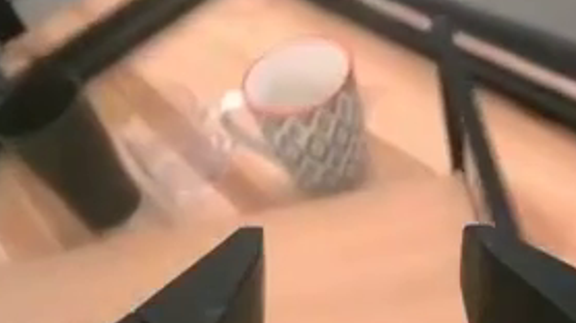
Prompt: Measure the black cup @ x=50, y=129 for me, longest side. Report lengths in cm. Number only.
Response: 14.6

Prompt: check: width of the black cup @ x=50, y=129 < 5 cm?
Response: no

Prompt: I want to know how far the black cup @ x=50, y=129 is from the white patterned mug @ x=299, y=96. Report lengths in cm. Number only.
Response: 18.9

